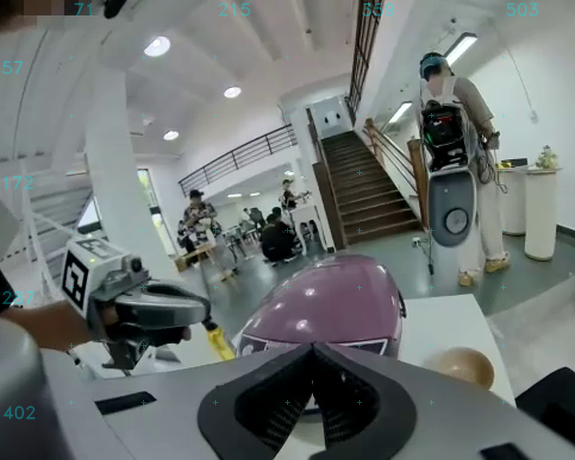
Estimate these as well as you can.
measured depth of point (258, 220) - 19 feet.
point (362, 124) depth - 14 feet.
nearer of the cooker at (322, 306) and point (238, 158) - The cooker at (322, 306).
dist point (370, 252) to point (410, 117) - 13 feet.
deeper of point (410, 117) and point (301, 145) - Point (410, 117).
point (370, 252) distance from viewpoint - 7 feet.
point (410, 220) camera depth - 8 feet.
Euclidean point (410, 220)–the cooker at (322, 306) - 9 feet.
